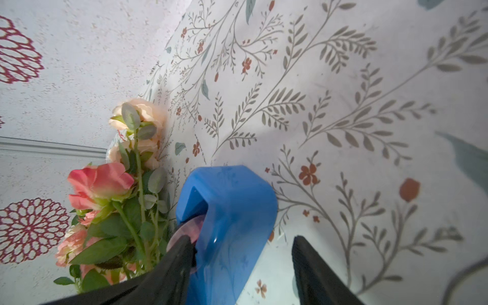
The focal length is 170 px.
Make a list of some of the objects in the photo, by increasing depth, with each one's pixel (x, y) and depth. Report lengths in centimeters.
- blue tape dispenser: [239, 207], 10.4 cm
- artificial flower bouquet: [119, 230], 22.1 cm

